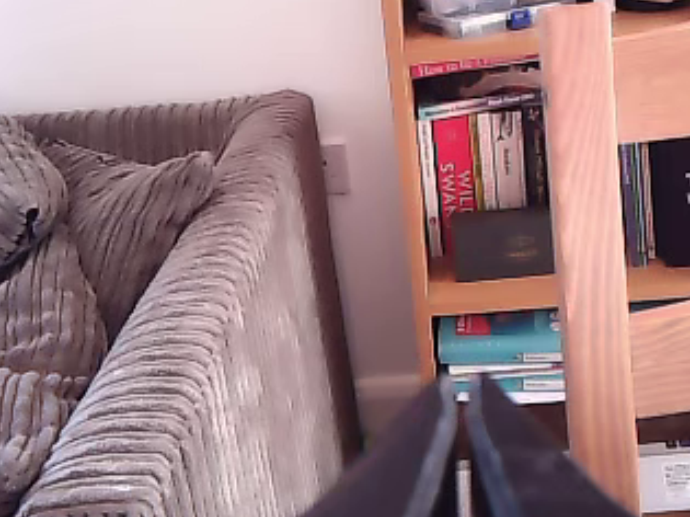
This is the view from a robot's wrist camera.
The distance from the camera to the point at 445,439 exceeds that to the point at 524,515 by 21 mm.
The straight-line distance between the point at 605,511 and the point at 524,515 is 8 mm.
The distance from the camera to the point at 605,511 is 93 mm.
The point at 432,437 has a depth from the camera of 112 mm.
